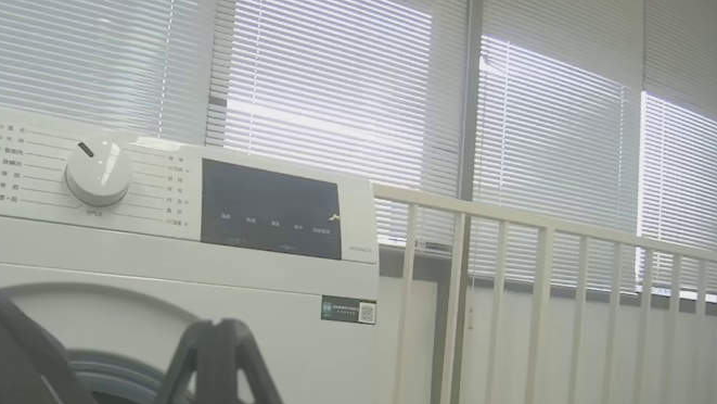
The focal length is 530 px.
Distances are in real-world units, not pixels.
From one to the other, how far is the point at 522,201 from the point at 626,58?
2.185 feet

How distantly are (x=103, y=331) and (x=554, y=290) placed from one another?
152.4cm

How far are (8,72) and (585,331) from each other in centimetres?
171.2

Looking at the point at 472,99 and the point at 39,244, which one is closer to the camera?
the point at 39,244

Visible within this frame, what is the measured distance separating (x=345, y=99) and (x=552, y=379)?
1022 mm

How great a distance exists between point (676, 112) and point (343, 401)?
1.971m

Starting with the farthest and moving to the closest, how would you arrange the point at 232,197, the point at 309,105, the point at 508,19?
1. the point at 508,19
2. the point at 309,105
3. the point at 232,197

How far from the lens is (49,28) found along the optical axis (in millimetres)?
1039

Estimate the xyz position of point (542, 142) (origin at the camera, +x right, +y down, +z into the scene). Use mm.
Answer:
(528, -171, 1763)

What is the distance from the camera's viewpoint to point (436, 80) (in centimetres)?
157.5

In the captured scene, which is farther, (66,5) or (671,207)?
(671,207)

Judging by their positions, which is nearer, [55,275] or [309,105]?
[55,275]

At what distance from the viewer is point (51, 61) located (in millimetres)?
1038

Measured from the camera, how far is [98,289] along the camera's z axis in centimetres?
40.0

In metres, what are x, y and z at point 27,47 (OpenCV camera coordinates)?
(-0.679, -0.329, 1.013)

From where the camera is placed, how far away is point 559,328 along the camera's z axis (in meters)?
1.719

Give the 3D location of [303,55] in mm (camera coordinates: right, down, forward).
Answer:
(-140, -362, 1362)

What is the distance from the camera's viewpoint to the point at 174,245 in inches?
17.19

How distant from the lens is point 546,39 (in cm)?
180.0

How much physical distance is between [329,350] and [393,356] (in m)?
1.064

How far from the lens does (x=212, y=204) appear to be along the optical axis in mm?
462

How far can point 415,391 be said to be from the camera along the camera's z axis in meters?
1.564

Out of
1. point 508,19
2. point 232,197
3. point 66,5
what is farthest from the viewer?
point 508,19
